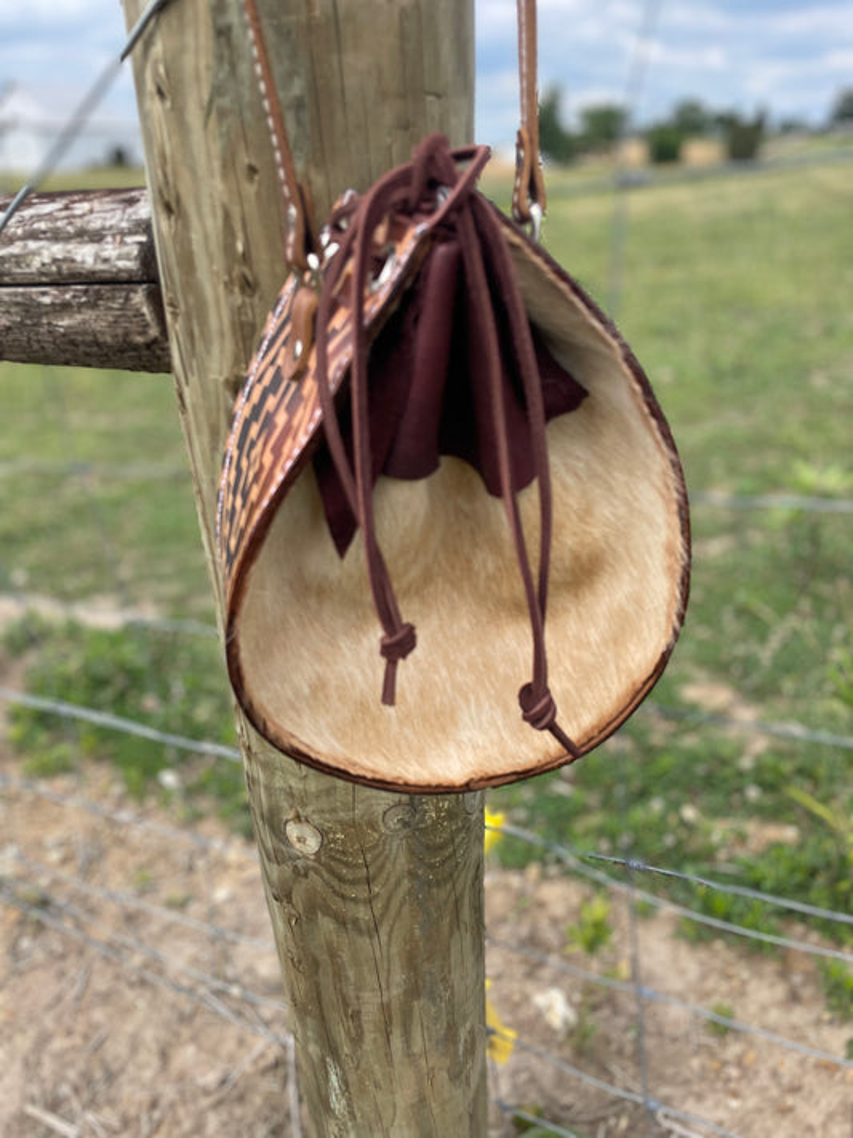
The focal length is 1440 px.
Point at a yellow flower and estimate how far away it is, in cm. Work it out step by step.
Position in the image: (498, 1034)
Opposite edges: (487, 980), (504, 1061)
Size in the image = √((504 − 487)² + (1061 − 980)²) = 83 px
True size ≈ 5.4 cm
Distance from the camera = focal length × true size / size in the image = 1440 × 5.4 / 83 = 93.7 cm
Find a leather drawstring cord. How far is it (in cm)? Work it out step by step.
Position in the image: (356, 476)
Opposite edges: (418, 149), (533, 725)
Size in the image = √((533 − 418)² + (725 − 149)²) = 587 px
True size ≈ 24.4 cm
Distance from the camera = focal length × true size / size in the image = 1440 × 24.4 / 587 = 59.9 cm
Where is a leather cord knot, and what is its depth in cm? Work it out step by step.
Position in the image: (394, 657)
Opposite edges: (384, 703), (404, 621)
Size in the image = √((404 − 384)² + (703 − 621)²) = 84 px
True size ≈ 3.6 cm
Distance from the camera = focal length × true size / size in the image = 1440 × 3.6 / 84 = 61.7 cm
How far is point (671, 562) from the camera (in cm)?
65.5
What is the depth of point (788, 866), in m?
1.166
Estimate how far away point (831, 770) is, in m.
1.275
